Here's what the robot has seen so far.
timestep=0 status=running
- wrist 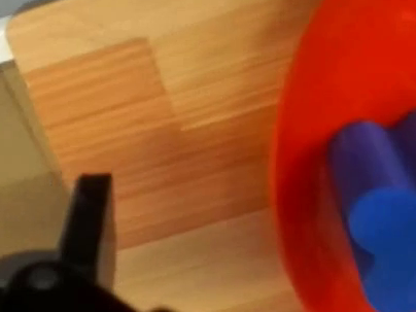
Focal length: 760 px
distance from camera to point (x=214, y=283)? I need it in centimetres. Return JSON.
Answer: {"value_cm": 23.6}
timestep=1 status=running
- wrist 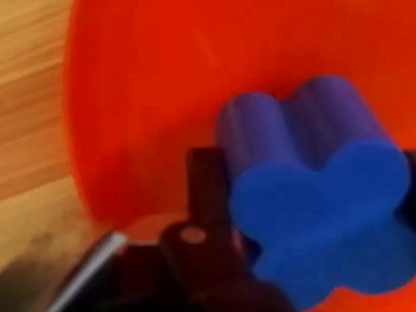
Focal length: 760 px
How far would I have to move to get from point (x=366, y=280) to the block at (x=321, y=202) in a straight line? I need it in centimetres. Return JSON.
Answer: {"value_cm": 2.1}
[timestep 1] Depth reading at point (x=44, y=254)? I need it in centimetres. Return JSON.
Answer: {"value_cm": 11.8}
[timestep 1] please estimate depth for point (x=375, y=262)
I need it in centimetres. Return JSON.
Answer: {"value_cm": 15.9}
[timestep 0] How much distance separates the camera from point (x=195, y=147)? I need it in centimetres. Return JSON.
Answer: {"value_cm": 21.6}
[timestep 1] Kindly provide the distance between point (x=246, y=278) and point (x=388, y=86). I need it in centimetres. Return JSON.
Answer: {"value_cm": 10.3}
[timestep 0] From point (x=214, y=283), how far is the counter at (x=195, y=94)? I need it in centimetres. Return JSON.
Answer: {"value_cm": 6.3}
